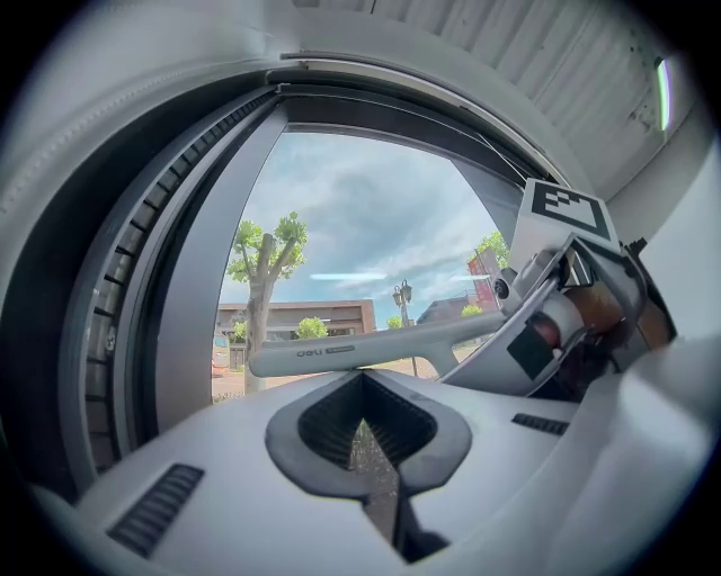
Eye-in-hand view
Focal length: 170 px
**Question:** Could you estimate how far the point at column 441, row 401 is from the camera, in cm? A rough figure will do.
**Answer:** Close to 6 centimeters.

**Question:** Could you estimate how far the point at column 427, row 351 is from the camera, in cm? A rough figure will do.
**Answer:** Close to 11 centimeters.

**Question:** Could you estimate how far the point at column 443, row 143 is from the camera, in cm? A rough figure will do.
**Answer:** Close to 31 centimeters.

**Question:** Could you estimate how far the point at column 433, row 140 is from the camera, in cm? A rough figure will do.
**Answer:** Close to 31 centimeters.

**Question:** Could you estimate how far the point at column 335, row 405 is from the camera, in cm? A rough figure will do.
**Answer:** Close to 8 centimeters.

